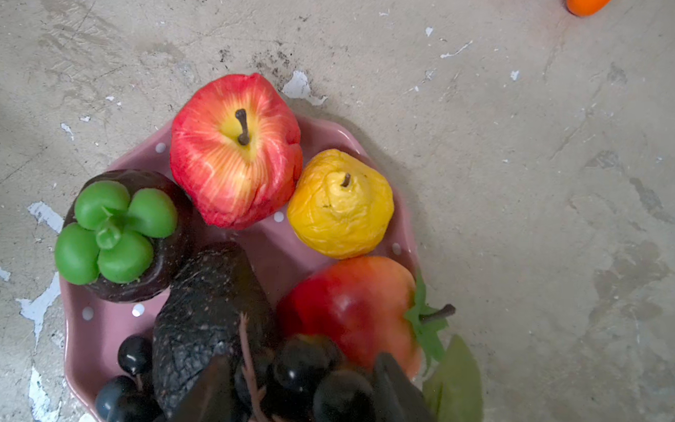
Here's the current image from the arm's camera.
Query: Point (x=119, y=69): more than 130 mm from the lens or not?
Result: Yes.
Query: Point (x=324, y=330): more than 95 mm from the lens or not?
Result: Yes.
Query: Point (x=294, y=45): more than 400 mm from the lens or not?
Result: No.
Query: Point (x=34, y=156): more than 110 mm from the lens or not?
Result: Yes.
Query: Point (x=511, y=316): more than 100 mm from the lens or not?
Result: Yes.
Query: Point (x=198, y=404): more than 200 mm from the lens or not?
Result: No.
